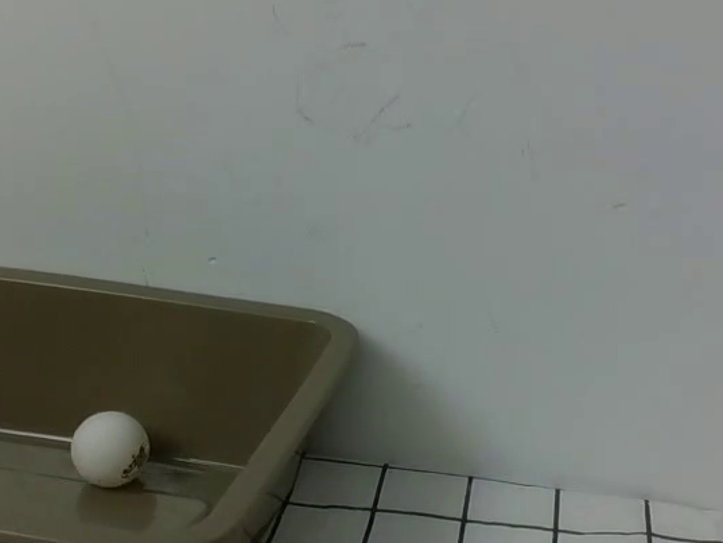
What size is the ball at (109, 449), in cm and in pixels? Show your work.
Real size ~ 4.1 cm
Edges: (70, 449), (148, 449)
Size in the image = 148 - 70 = 78 px
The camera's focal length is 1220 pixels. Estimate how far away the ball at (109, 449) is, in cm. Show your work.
Depth = focal length * real size / size in the image = 1220 * 4.1 / 78 = 64.1 cm
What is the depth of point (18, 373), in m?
0.703
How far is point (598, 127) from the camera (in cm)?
58.5
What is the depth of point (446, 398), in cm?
67.3
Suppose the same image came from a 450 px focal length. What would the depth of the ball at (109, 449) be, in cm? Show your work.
Depth = focal length * real size / size in the image = 450 * 4.1 / 78 = 23.7 cm
